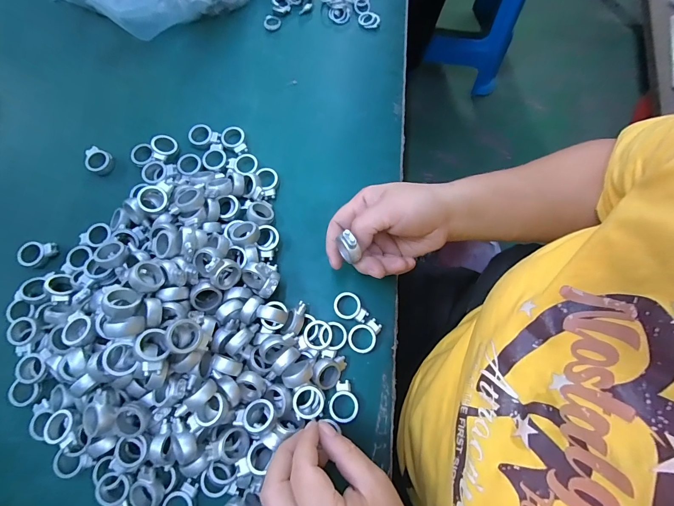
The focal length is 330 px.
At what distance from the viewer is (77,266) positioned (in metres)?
0.328

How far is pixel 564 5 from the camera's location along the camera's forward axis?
1223 millimetres

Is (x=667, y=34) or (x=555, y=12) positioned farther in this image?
(x=555, y=12)

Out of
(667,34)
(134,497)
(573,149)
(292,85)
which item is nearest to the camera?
(134,497)

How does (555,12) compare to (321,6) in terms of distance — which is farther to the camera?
(555,12)

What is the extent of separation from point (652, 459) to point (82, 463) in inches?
15.06

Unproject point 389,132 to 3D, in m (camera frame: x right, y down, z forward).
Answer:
(0.061, -0.139, 0.381)

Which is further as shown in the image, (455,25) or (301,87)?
(455,25)

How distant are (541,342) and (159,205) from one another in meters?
0.329

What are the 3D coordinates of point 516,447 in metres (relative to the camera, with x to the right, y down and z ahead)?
(0.097, 0.105, 0.178)

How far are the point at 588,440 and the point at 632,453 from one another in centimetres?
1.7

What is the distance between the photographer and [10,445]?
288 mm

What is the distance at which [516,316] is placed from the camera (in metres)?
0.205

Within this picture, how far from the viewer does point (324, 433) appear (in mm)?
248

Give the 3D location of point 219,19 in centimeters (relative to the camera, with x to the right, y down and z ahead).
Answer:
(-15.1, -29.9, 42.4)

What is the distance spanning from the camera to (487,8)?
135.4 centimetres

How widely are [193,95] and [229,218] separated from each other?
165mm

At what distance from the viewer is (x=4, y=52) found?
1.499 ft

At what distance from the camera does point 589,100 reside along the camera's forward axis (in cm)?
119.8

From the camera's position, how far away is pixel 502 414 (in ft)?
0.636

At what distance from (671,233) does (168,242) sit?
33.6cm

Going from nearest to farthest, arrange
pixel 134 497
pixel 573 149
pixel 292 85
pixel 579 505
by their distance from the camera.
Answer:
pixel 579 505
pixel 134 497
pixel 573 149
pixel 292 85

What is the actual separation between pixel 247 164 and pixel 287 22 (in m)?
0.203
